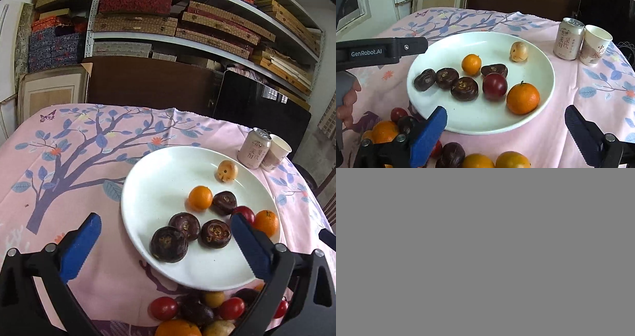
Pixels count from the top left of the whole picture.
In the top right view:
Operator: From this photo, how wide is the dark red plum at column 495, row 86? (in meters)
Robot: 0.037 m
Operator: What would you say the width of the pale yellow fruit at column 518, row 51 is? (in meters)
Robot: 0.037 m
